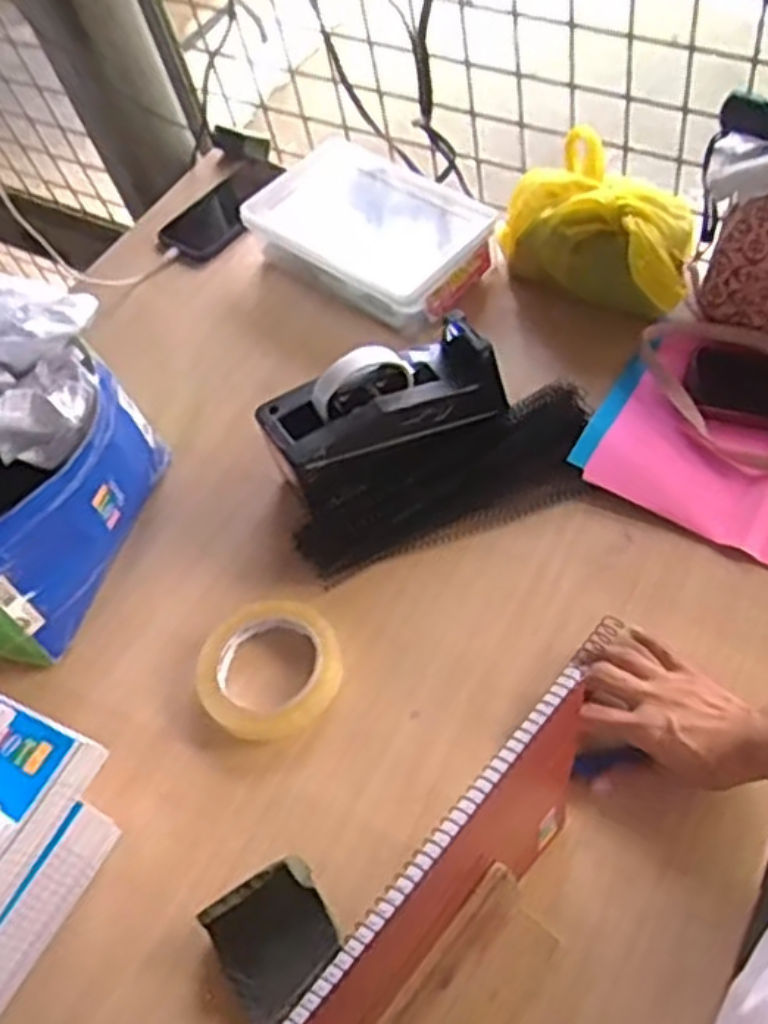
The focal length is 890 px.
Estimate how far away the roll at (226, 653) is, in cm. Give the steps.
Edge pixels: (194, 673), (344, 673)
Actual size ≈ 11.3 cm
Size in the image = 344 - 194 = 150 px
Distance = focal length * actual size / size in the image = 890 * 11.3 / 150 = 67.0 cm
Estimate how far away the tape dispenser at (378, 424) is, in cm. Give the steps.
Edge pixels: (281, 463), (497, 360)
Actual size ≈ 20.3 cm
Size in the image = sqrt((497 - 281)^2 + (463 - 360)^2) = 239 px
Distance = focal length * actual size / size in the image = 890 * 20.3 / 239 = 75.6 cm
